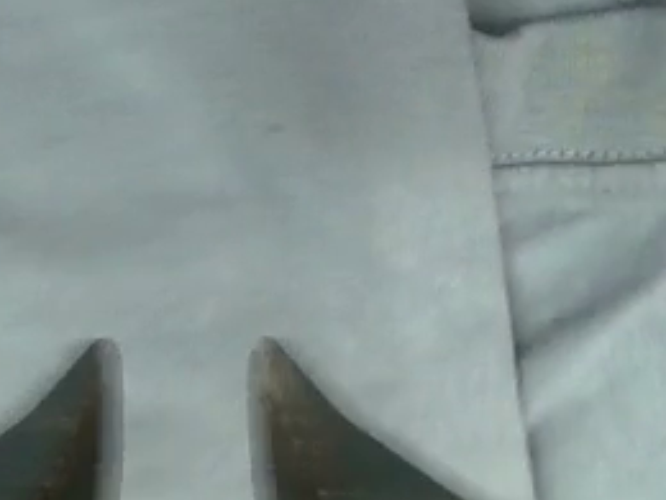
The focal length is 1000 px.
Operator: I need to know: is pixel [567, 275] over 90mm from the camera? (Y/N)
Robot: Y.
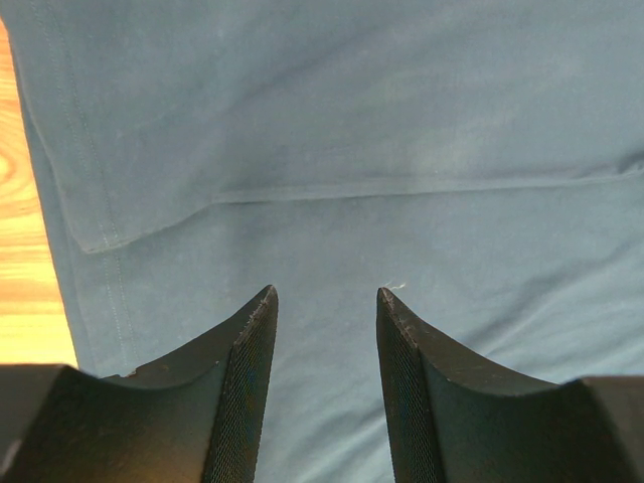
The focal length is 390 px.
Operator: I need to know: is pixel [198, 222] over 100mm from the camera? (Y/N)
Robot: Y.
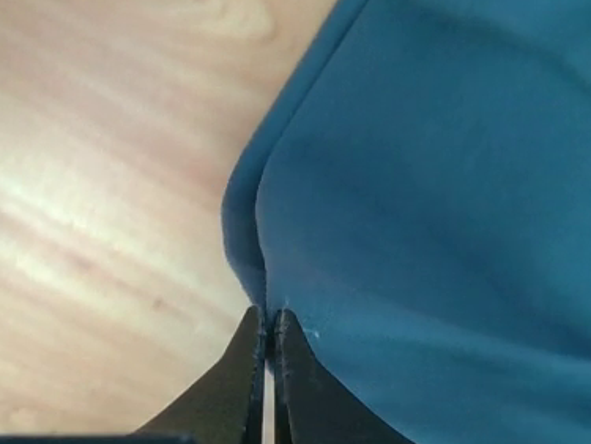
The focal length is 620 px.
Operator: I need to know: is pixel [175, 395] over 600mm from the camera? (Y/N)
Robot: N.
